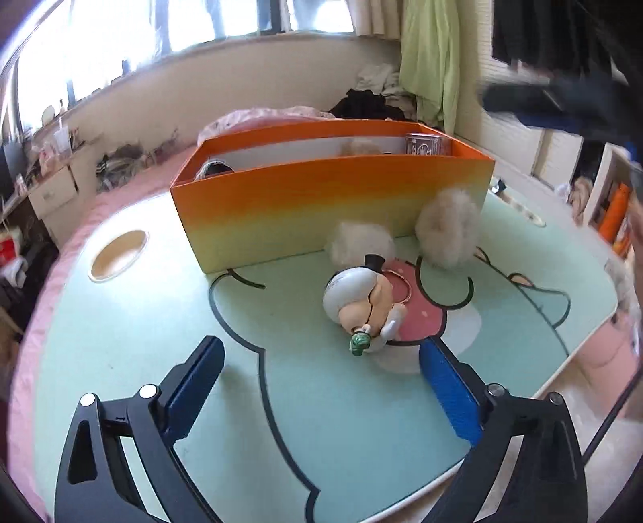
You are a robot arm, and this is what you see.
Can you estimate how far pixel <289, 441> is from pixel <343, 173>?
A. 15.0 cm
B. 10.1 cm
A.
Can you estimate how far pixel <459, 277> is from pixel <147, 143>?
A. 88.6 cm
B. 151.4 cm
B.
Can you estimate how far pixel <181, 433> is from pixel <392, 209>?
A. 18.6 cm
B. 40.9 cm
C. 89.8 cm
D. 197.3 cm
A.
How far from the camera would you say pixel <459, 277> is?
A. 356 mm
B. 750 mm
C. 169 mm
C.
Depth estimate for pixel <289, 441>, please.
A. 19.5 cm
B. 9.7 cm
B.
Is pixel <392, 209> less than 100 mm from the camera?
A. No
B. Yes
A.
